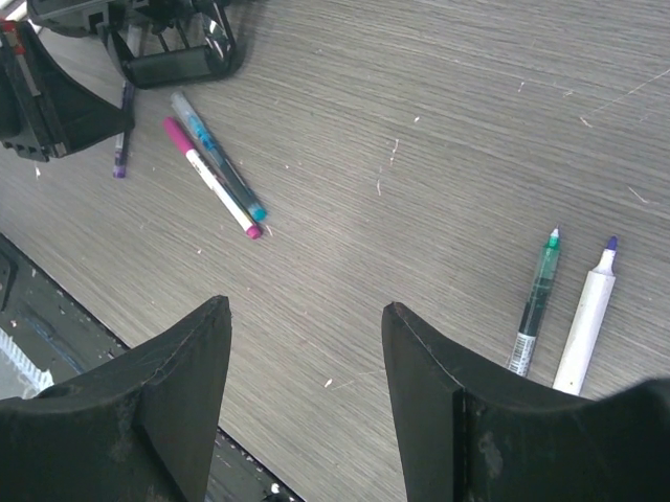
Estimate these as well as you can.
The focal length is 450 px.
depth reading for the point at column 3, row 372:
0.55 m
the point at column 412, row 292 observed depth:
0.30 m
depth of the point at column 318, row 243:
0.33 m
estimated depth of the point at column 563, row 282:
0.26 m
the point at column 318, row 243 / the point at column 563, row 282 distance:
0.16 m
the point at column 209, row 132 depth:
0.38 m
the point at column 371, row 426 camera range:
0.32 m
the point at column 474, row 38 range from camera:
0.28 m
